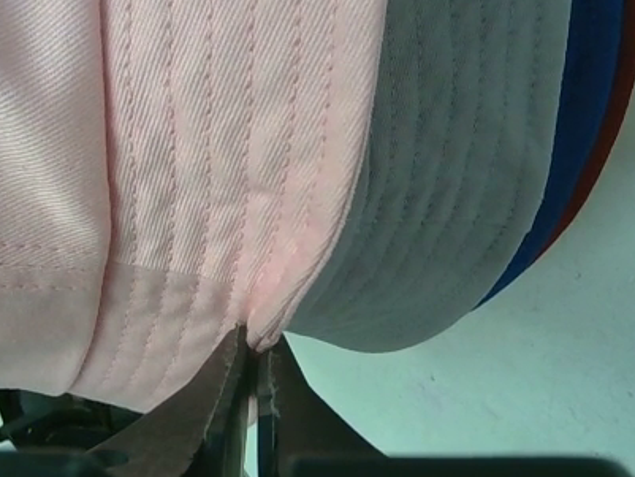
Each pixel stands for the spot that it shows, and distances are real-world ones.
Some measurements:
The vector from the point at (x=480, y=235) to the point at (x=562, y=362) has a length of 13.5 centimetres.
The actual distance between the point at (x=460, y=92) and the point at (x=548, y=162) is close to 3.4 centimetres.
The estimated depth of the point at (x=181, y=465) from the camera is 6.7 centimetres.
